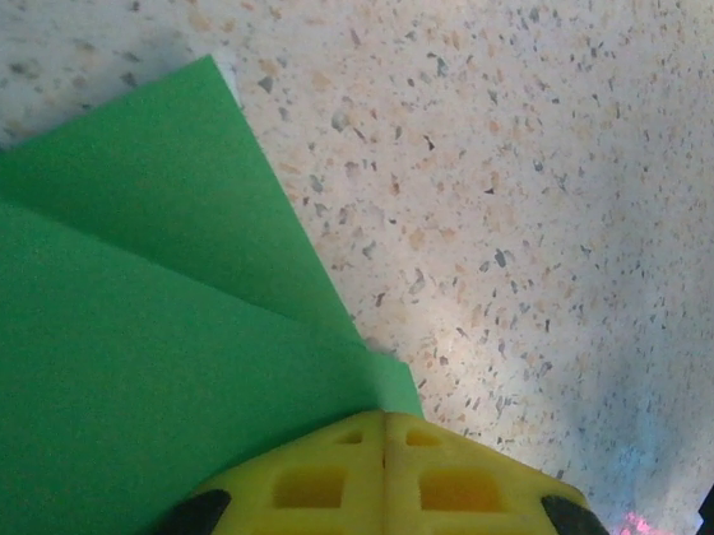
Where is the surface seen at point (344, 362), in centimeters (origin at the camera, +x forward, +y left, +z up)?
(8.5, 0.2, -1.6)

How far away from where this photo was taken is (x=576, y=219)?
0.135m

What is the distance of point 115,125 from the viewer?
2.38 inches

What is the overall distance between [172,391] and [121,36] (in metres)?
0.046

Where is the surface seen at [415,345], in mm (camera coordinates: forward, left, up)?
(101, -12, -16)

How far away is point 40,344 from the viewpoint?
55 millimetres

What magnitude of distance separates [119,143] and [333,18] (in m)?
0.041

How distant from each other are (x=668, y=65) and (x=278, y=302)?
0.538 ft

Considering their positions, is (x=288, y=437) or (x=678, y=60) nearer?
(x=288, y=437)

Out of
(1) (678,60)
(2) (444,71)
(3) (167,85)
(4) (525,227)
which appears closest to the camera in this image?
(3) (167,85)

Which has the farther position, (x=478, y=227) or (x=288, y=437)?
(x=478, y=227)

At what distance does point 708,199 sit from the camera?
0.653ft

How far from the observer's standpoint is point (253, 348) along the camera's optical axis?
0.238ft

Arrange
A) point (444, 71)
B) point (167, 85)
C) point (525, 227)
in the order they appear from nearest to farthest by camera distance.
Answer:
point (167, 85) → point (444, 71) → point (525, 227)

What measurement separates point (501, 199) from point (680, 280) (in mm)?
122

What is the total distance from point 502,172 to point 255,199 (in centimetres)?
6.4

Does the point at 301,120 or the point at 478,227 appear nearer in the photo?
the point at 301,120

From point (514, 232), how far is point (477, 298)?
0.78 inches

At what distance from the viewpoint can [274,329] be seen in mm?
75

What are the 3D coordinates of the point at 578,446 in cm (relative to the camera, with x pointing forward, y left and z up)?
(14.9, -6.8, -5.5)

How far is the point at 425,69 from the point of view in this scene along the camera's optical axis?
3.72 inches

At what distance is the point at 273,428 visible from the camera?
2.97 inches

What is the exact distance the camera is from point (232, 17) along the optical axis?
0.232ft
